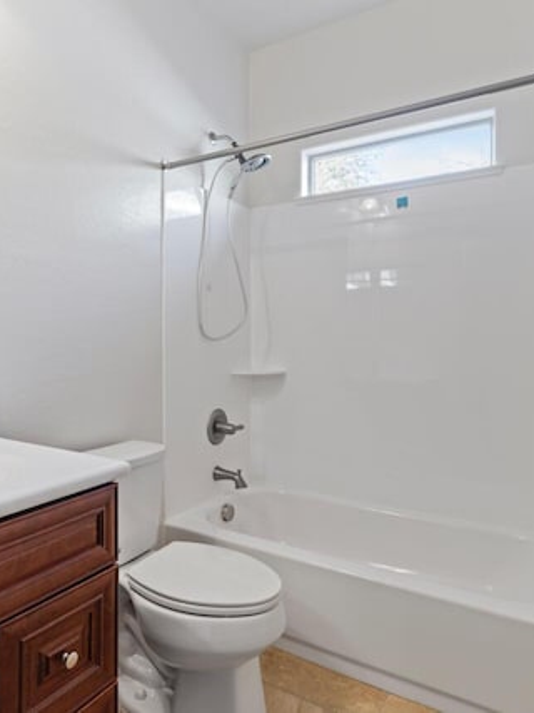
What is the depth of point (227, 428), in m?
2.371
